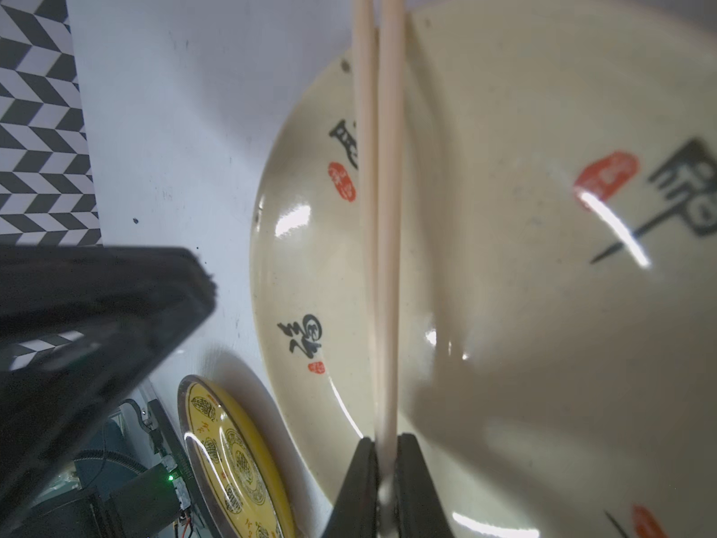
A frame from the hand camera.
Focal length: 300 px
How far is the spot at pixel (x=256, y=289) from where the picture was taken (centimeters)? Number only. 12.4
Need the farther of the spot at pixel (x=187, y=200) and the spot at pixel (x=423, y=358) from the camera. spot at pixel (x=187, y=200)
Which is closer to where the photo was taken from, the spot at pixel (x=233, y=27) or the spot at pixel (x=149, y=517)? spot at pixel (x=233, y=27)
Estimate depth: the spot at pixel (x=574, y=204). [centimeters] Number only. 5.9
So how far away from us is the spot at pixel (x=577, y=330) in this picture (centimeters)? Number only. 6.4
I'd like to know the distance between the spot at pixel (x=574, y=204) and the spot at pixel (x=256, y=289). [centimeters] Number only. 10.8
